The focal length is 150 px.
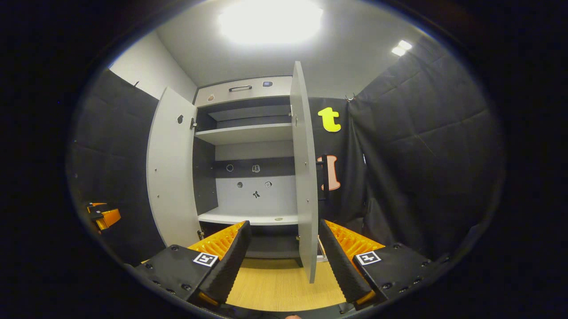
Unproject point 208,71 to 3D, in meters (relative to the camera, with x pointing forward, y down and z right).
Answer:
(0.368, -0.392, -0.288)

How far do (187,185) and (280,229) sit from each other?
1.219 feet

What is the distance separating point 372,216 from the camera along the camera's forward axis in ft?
1.126

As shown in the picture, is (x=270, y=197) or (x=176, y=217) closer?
(x=176, y=217)

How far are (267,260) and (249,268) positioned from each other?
7.7cm

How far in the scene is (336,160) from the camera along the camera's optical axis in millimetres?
443

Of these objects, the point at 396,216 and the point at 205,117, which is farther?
the point at 205,117

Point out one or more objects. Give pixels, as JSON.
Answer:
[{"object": "lamp", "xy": [270, 20]}]

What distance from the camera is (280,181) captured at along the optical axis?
0.536 metres

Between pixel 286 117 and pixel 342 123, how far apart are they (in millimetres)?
227

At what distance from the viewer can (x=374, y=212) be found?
341mm

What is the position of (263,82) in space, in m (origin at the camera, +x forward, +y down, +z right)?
(0.429, -0.326, -0.076)

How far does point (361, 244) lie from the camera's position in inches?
3.17

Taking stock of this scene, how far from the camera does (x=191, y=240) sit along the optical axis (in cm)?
30.6

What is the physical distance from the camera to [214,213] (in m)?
0.442

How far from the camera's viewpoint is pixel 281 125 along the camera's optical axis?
0.396 m

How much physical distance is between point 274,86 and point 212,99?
0.226 m
